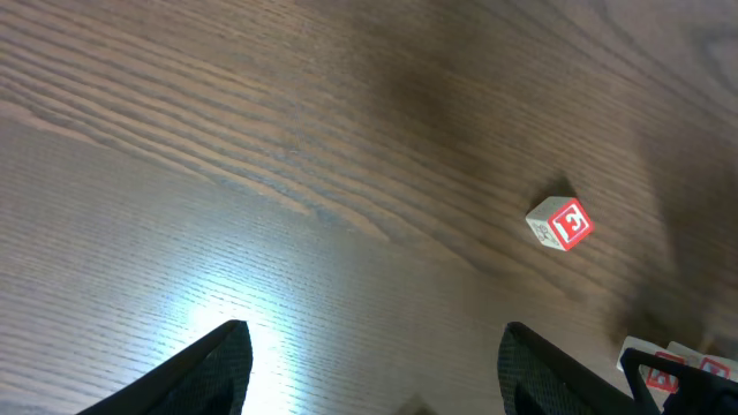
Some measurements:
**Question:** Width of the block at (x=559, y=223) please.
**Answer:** 41 mm

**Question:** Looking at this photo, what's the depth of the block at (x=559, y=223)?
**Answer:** 279 mm

